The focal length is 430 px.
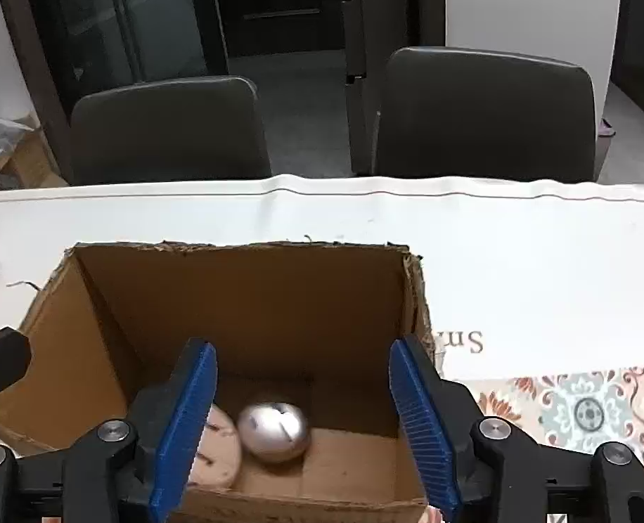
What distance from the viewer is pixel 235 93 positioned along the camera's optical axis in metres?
0.58

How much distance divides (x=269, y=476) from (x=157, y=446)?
24.0 cm

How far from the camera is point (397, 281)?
249 mm

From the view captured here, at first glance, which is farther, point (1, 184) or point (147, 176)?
point (1, 184)

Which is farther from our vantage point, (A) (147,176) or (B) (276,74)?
(B) (276,74)

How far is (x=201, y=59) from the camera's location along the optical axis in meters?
1.35

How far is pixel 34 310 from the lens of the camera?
0.22m

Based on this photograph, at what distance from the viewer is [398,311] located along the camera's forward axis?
266 millimetres

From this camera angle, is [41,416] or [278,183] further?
[278,183]

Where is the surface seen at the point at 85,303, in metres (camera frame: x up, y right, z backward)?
(-0.032, -0.167, -0.275)

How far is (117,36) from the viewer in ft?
4.24

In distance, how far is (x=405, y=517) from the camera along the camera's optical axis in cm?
15.0

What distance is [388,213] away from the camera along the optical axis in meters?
0.50

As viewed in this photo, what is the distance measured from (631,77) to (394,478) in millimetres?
3333

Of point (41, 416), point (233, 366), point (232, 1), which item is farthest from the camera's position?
point (232, 1)

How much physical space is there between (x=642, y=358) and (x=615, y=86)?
3.27 m

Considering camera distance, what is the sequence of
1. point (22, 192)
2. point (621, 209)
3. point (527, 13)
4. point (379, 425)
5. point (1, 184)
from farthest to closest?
point (1, 184) > point (527, 13) > point (22, 192) > point (621, 209) > point (379, 425)

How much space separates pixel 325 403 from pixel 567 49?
131.2cm

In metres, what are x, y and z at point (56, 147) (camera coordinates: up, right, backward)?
(0.465, -1.113, -1.529)

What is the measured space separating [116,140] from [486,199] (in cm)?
56.7

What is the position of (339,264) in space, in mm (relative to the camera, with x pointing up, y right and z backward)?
(-2, 10, -245)

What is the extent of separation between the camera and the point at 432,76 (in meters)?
0.64

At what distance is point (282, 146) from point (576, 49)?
1383 millimetres
